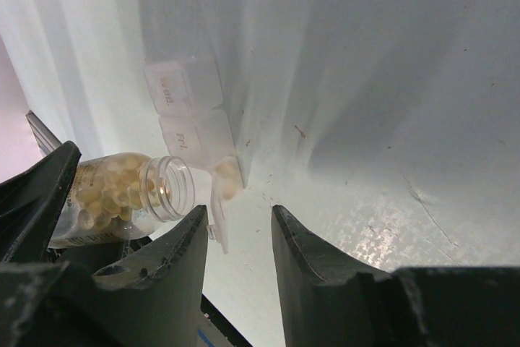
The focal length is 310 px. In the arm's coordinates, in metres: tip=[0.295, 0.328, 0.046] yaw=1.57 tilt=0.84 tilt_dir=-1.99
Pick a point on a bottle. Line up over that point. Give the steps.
Bottle: pixel (131, 194)
Where the gripper would land: (280, 185)
Error right in the picture ~ -0.054 m
Error up in the picture ~ -0.004 m
Picture right, in the arm's axes = (cos(yaw), sin(yaw)) = (cos(1.57), sin(1.57)) = (0.001, 1.000)
Picture up, in the arm's axes = (-sin(yaw), cos(yaw)) = (-1.000, 0.001)
Move = error right * picture right + error up * picture up = -0.054 * (0.001, 1.000) + (-0.004) * (-1.000, 0.001) = (0.004, -0.054) m
New position = tip + move = (0.295, 0.328) + (0.004, -0.054) = (0.299, 0.274) m
Distance to move = sqrt(0.004**2 + (-0.054)**2) = 0.054 m
Lined up before moving (within 0.02 m)? 0.054 >= 0.02, so no
